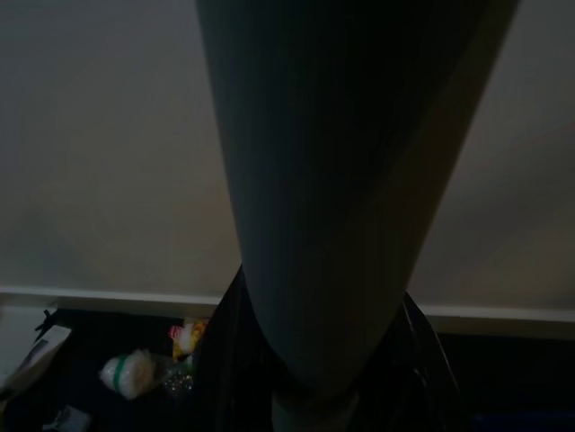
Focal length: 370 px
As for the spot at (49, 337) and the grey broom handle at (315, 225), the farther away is the spot at (49, 337).
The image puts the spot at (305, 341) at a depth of 6.2 centimetres.
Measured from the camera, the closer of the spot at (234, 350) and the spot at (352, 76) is the spot at (352, 76).
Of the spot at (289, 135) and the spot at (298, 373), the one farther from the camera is the spot at (298, 373).
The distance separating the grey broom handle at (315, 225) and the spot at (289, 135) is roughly 1.4 centimetres.
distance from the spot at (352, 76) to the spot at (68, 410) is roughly 94.7 centimetres
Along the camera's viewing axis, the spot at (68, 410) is 75.1 centimetres out.
